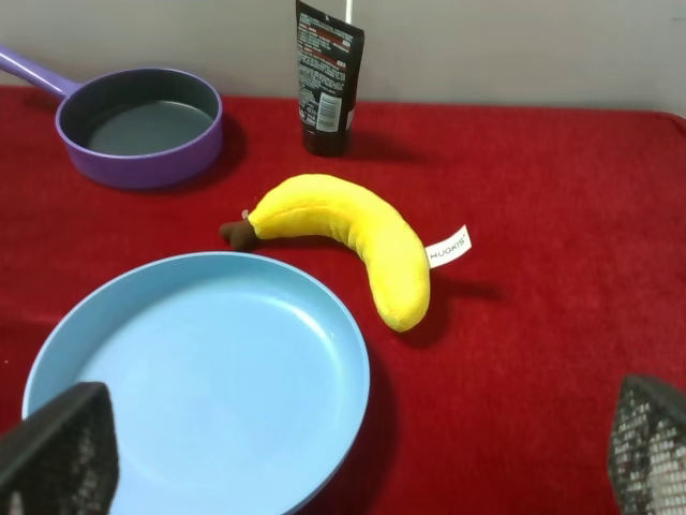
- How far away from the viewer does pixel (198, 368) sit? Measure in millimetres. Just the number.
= 443
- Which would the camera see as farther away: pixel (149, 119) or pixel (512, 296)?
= pixel (149, 119)
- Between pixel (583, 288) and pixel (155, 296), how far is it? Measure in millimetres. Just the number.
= 326
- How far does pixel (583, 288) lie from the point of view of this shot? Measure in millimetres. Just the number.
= 515
